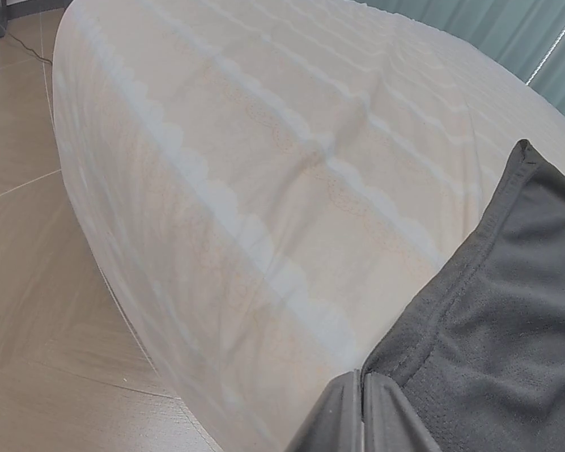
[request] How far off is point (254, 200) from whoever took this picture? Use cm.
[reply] Point (254, 200) sits about 14.5 centimetres away.
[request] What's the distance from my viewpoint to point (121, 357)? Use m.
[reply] About 0.443 metres.
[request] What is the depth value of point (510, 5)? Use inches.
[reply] Looks like 40.1 inches.
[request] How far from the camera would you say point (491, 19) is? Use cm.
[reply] Its depth is about 113.7 centimetres.
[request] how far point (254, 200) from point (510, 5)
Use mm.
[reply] It comes to 1881 millimetres.
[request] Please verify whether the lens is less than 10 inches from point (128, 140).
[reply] yes
